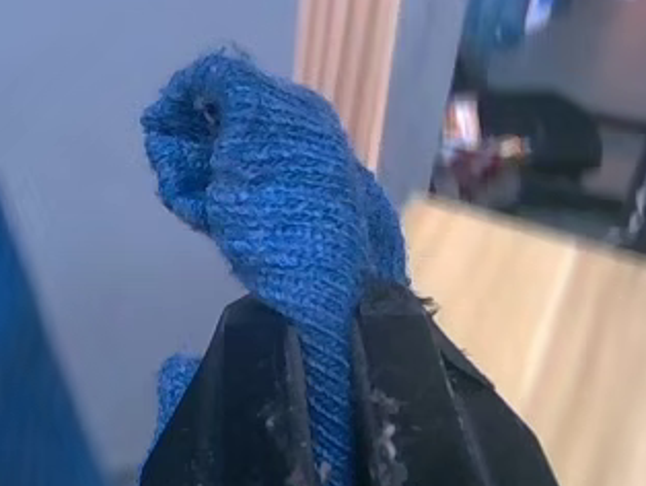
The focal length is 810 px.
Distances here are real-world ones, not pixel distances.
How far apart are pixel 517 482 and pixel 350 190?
0.040 meters

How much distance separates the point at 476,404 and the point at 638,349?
351mm

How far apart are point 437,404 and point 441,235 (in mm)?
396

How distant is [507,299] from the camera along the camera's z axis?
0.418 metres

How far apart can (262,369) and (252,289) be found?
0.015m

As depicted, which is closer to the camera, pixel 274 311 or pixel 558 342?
pixel 274 311

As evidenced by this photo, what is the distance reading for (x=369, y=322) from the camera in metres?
0.081

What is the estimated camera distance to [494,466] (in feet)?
0.223

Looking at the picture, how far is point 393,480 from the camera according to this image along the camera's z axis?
0.208 ft

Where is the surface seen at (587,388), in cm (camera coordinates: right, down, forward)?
(11.9, 6.6, 37.2)

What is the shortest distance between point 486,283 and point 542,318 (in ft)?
0.115

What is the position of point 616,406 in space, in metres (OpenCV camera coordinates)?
(0.129, 0.072, 0.364)

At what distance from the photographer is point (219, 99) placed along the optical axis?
10.3 cm

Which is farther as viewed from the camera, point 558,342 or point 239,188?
point 558,342

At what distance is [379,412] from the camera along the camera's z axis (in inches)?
2.72

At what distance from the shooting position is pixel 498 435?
0.235 ft

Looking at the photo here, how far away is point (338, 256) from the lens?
8.8 cm

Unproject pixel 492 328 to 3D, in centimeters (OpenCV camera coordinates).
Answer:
(8.2, 4.1, 39.9)

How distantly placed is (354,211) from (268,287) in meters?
0.015

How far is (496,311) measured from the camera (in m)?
0.410
